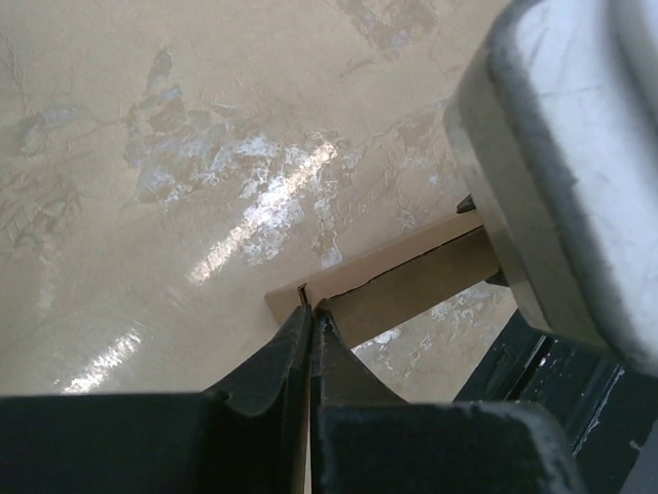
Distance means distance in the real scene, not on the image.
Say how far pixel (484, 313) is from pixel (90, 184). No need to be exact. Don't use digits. thirty centimetres
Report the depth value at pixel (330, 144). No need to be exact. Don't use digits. thirty-one centimetres
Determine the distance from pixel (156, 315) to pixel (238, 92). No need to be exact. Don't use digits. seventeen centimetres
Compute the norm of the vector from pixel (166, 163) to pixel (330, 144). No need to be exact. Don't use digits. twelve centimetres
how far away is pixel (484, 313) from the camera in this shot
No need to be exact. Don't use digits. thirty-two centimetres
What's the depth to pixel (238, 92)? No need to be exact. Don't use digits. thirty centimetres
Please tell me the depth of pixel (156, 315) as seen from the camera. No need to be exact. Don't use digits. twenty-six centimetres
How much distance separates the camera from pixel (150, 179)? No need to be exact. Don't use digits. twenty-eight centimetres
